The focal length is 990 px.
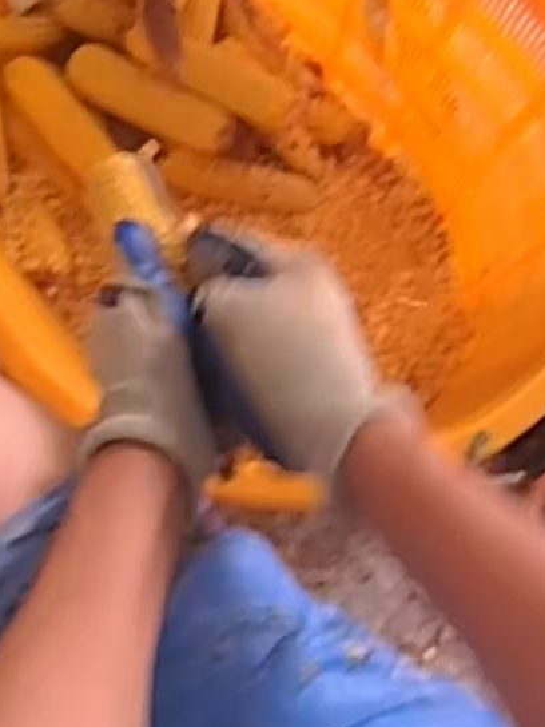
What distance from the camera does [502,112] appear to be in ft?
2.64

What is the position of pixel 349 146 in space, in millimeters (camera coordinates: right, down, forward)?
(77, -220, 978)

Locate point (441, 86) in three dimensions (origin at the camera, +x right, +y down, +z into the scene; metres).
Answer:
(0.149, -0.246, 0.860)

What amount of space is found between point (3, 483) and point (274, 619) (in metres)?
0.13

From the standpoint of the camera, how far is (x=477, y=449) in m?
0.60

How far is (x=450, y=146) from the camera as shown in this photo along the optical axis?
0.90m

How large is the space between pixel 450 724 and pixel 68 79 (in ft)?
2.21

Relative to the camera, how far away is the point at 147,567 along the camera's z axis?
1.297 feet

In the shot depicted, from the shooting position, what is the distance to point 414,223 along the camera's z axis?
0.96 metres

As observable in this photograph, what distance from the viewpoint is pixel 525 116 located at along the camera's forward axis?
0.78 m

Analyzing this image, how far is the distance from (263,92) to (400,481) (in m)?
0.56

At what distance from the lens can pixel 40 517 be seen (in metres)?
0.42

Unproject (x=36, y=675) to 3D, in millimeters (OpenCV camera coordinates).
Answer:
(-82, 107, 351)

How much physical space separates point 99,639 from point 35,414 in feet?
0.43

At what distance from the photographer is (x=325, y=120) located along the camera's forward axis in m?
0.93

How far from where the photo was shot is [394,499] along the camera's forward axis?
0.38 m
